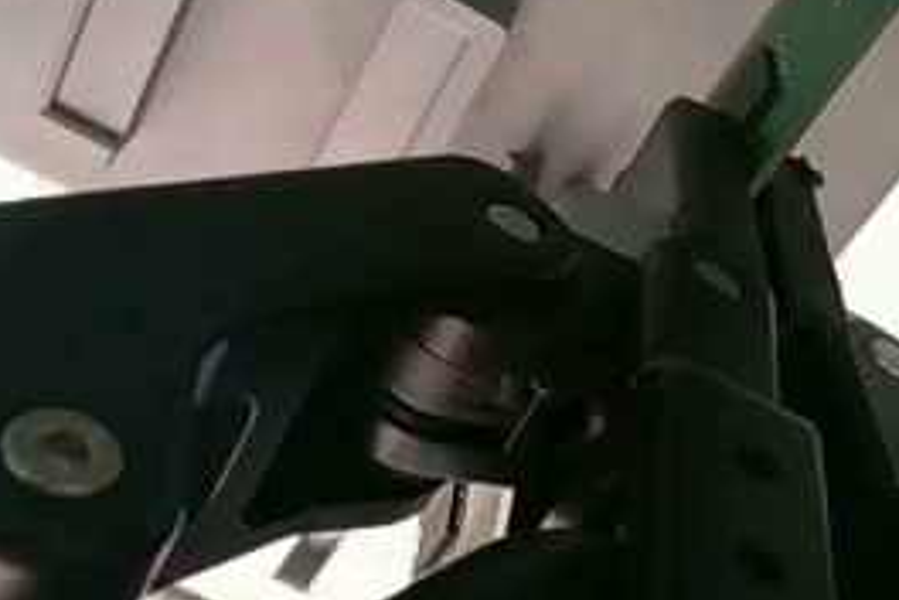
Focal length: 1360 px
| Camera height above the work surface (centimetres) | 21.3 |
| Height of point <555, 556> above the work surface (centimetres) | 14.7 |
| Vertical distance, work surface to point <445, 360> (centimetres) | 12.2 |
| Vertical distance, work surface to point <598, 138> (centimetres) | 0.0 |
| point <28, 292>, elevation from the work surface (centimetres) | 14.2 |
